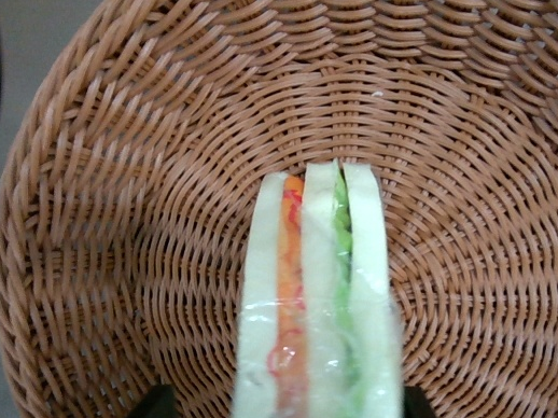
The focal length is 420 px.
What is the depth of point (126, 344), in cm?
20.6
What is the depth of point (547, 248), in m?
0.18
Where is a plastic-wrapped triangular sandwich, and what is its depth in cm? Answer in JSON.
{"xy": [317, 354], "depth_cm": 13.0}
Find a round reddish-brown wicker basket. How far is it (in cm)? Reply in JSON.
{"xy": [490, 193], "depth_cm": 18.7}
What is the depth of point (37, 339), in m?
0.18
